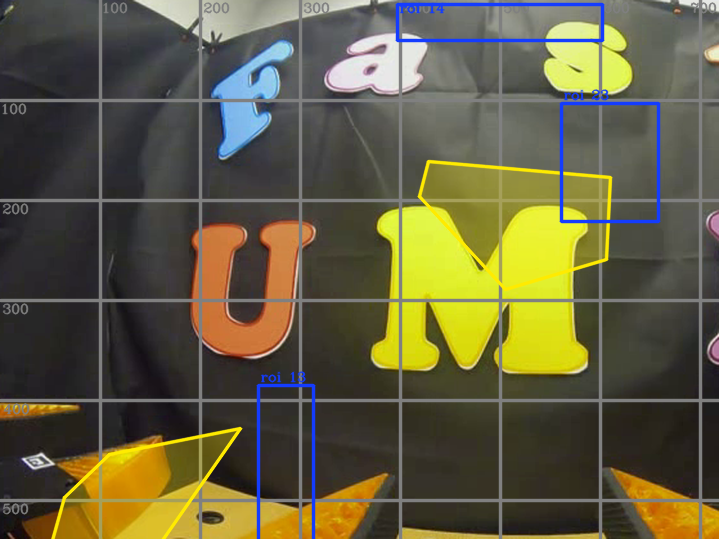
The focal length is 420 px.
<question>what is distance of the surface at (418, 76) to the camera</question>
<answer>31.7 in</answer>
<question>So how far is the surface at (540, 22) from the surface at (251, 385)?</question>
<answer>43.1 in</answer>
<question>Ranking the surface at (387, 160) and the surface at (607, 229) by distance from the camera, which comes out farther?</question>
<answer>the surface at (387, 160)</answer>
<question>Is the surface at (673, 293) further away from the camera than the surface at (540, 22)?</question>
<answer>no</answer>
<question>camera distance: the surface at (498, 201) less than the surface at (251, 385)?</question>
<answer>yes</answer>
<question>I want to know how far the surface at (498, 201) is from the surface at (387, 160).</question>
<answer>9.3 in</answer>
